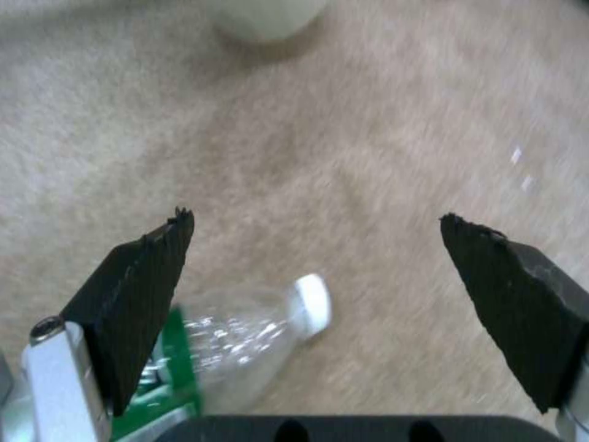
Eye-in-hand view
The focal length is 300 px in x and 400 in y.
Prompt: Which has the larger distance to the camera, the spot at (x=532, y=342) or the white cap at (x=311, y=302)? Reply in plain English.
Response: The white cap at (x=311, y=302), I'd say.

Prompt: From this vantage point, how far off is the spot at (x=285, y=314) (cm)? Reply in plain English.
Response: I'd estimate 18.7 cm.

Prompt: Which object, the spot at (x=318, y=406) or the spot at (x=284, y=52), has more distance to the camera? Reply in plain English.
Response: Looks like the spot at (x=284, y=52).

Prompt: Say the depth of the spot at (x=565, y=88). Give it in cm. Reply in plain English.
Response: Approximately 42.2 cm.

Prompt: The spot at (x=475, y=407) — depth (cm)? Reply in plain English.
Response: About 21.9 cm from the camera.

